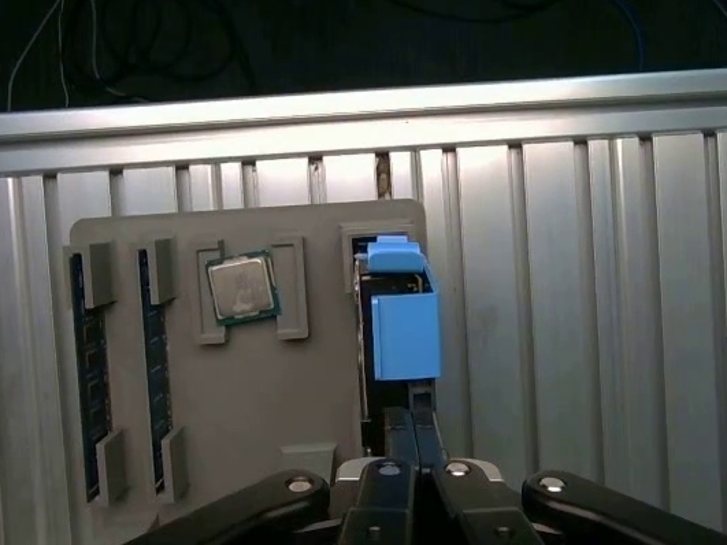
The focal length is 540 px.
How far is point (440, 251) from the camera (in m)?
0.327
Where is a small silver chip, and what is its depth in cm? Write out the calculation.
Location: (241, 281)
Opposite edges: (236, 258), (248, 320)
Size in pixels = √((248 − 236)² + (320 − 258)²) = 63 px
Physical size ≈ 3.6 cm
Depth = focal length × physical size ÷ size in pixels = 540 × 3.6 ÷ 63 = 30.9 cm
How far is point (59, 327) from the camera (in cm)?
32.3
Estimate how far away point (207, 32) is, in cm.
114.8
